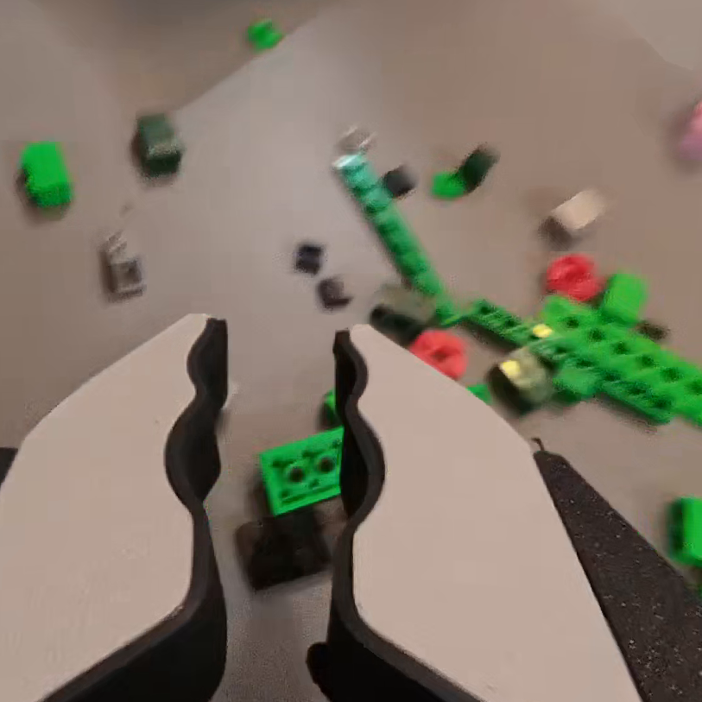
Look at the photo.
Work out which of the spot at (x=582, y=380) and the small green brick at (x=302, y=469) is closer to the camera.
Looking at the spot at (x=582, y=380) and the small green brick at (x=302, y=469), what sits nearer the lens is the small green brick at (x=302, y=469).

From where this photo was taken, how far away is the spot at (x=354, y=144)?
The spot at (x=354, y=144) has a depth from the camera of 22.8 centimeters.

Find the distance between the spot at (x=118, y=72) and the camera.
The range from the camera to the spot at (x=118, y=72) is 22.2 centimeters.

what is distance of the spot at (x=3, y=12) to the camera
The depth of the spot at (x=3, y=12) is 22.2 centimeters.

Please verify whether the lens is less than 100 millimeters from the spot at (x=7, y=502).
Yes.

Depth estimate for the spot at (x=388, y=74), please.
The z-distance from the camera to the spot at (x=388, y=74) is 25.0 centimeters.

